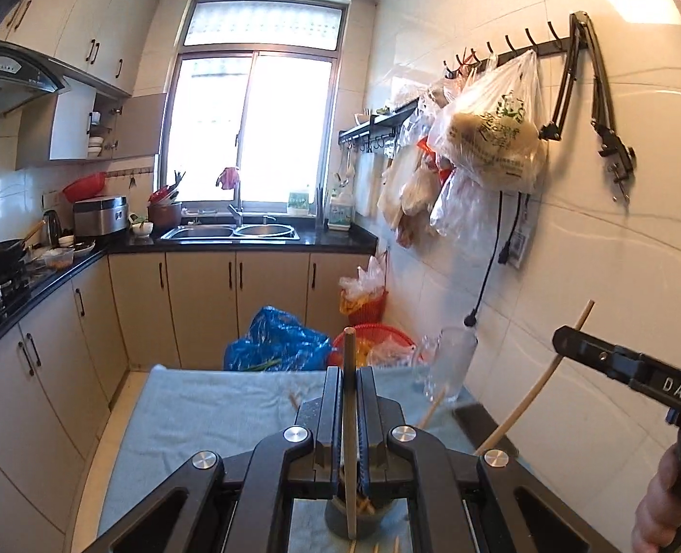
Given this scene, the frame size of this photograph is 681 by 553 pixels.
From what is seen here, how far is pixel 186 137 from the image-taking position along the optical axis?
1.664m

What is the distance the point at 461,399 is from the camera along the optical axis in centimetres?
56.9

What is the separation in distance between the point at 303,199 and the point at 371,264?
871 mm

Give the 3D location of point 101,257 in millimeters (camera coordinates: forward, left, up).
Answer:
(1115, 1181, 122)

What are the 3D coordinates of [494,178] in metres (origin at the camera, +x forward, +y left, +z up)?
(0.551, -0.327, 0.217)

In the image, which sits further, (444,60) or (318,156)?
(318,156)

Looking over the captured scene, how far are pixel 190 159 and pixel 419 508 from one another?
214.1 cm

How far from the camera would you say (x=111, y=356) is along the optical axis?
118.8 cm

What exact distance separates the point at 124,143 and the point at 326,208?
1.469 meters

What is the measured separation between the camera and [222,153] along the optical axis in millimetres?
1766

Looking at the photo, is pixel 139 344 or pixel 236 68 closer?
pixel 139 344

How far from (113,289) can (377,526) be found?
160.1cm

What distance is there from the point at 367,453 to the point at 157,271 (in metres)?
1.530

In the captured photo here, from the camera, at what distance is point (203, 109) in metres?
1.638

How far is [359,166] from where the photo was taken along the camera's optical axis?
5.627 ft

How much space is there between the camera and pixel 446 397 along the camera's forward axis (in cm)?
56.3

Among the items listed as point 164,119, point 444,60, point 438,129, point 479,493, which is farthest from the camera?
point 164,119

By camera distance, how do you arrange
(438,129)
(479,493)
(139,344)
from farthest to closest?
(139,344) → (438,129) → (479,493)

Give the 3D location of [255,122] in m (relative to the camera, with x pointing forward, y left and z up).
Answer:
(1.744, 0.570, 1.038)

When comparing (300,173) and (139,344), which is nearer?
(139,344)

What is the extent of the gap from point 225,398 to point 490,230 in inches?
28.55

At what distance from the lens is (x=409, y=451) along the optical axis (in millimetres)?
68

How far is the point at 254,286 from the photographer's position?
1.440 metres
